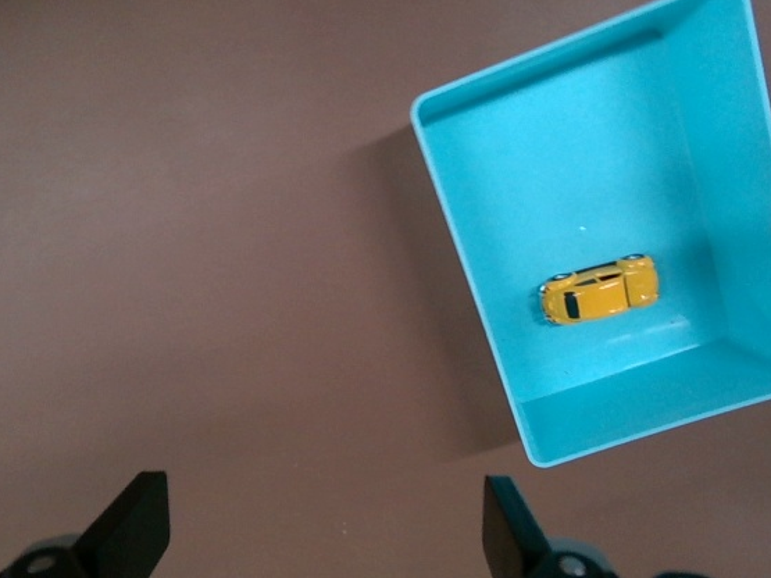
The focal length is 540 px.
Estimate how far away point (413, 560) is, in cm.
59.9
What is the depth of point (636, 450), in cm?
55.6
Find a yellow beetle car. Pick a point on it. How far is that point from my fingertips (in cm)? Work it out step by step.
Where the fingertips would meet: at (332, 486), depth ≈ 16.4 cm
Yellow beetle car: at (596, 292), depth ≈ 47.8 cm
Forward = object depth - fingertip depth = 47.8 - 16.4 = 31.4 cm
Right of the fingertips ≈ 21.5 cm
Down from the fingertips ≈ -5.9 cm
Total distance = sqrt(forward^2 + right^2 + down^2) = sqrt(31.4^2 + 21.5^2 + (-5.9)^2) = 38.5 cm
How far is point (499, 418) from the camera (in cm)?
55.3
